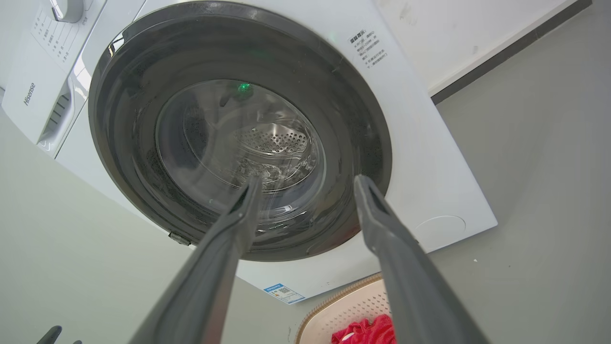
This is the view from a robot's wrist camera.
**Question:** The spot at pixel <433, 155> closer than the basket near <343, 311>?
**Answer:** Yes.

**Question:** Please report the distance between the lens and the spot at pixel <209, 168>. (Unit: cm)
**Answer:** Depth: 50.0 cm.

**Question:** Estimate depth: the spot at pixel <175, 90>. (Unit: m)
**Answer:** Close to 0.345 m.

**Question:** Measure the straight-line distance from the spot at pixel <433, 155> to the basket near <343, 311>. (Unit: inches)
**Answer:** roughly 15.1 in

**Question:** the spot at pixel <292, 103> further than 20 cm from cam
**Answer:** Yes.

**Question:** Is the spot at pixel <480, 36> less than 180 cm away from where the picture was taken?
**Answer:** Yes.

